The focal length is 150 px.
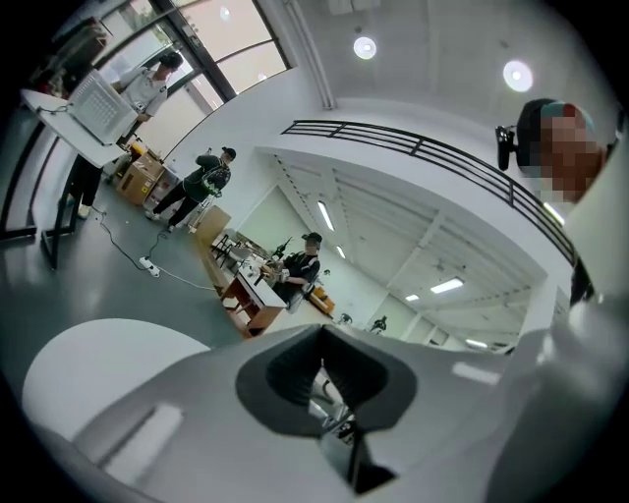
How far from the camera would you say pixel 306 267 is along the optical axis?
1.90 m

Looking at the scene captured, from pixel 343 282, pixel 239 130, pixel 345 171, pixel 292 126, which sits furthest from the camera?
pixel 343 282

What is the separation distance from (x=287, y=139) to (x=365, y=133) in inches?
58.71

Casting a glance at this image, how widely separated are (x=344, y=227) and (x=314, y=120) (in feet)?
9.35

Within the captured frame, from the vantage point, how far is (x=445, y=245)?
6.393ft

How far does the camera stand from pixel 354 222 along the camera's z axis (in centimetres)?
356.1

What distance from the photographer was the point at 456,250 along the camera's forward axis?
6.000 feet

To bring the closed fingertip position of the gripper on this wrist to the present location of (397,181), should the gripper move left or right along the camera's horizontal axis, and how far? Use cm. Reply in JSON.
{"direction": "right", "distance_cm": 88.2}

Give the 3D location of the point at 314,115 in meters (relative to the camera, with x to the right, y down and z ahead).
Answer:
(-0.152, -3.659, 3.168)

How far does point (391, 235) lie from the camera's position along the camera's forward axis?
288.0 cm

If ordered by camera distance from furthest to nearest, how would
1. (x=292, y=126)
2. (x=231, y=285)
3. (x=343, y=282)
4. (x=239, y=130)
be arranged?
(x=343, y=282) > (x=292, y=126) > (x=239, y=130) > (x=231, y=285)

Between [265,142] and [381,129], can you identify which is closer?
[381,129]

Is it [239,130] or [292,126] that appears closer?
[239,130]

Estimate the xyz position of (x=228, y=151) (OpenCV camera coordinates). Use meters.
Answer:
(-1.435, -1.557, 1.854)

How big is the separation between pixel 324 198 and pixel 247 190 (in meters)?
1.96

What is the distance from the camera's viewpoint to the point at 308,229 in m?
5.87

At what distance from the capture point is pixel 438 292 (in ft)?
8.53

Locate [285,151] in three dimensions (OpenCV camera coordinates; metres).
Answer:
(-0.634, -1.836, 2.411)

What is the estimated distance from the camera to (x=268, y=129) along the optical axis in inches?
108.86

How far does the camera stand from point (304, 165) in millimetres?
2879

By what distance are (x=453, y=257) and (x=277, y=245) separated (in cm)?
491.3

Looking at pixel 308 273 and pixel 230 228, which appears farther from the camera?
pixel 230 228

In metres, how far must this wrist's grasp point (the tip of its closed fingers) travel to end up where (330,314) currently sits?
6.28

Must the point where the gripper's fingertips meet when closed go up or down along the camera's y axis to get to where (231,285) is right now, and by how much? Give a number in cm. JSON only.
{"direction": "down", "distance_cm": 37.0}

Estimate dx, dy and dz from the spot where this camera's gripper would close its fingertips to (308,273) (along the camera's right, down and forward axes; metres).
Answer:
(-0.157, 0.251, 1.789)

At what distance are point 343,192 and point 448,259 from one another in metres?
2.35

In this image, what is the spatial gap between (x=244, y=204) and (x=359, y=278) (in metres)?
4.99
